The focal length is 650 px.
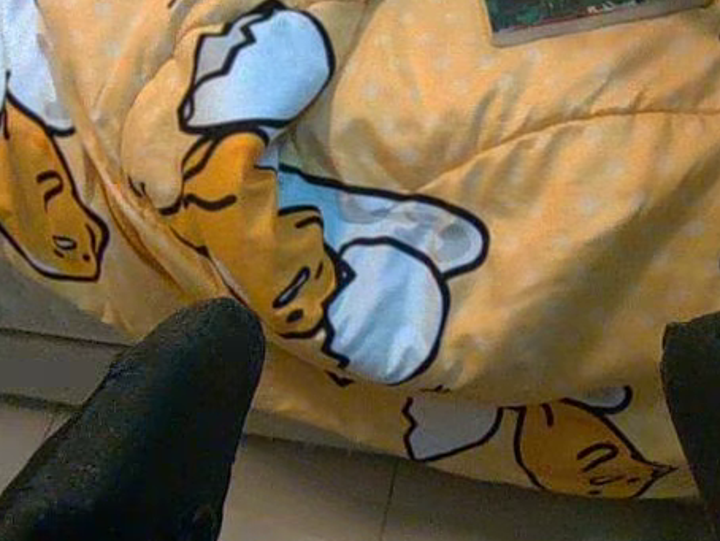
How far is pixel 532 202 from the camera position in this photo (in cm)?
39.3

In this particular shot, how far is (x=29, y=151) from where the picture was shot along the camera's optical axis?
1.669 ft

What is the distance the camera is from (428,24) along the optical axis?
1.435 feet

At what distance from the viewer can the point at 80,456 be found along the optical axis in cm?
6.3

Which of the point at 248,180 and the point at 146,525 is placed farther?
the point at 248,180

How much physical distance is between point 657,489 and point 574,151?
0.356 metres

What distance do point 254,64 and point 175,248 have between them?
13.7cm

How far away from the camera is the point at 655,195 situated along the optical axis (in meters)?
0.369

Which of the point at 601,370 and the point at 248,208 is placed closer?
the point at 248,208

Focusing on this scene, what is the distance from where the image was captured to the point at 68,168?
1.615ft

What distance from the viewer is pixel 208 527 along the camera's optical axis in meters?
0.081

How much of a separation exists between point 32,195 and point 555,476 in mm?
505

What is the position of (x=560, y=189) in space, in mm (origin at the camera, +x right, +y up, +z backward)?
(124, 49, -386)

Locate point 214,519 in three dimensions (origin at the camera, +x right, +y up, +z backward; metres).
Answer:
(-0.019, -0.033, -0.084)

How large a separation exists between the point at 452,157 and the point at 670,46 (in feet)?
0.488

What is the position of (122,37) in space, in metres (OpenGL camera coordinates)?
(-0.156, 0.154, -0.441)

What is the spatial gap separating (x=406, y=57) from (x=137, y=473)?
1.311 ft

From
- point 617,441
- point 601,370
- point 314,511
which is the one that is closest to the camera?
point 601,370

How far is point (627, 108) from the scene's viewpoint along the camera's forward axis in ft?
1.244

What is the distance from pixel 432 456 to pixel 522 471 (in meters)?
0.086

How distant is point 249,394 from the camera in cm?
9.9

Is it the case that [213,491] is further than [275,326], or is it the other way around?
[275,326]

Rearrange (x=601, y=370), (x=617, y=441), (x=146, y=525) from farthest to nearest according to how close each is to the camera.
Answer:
(x=617, y=441)
(x=601, y=370)
(x=146, y=525)
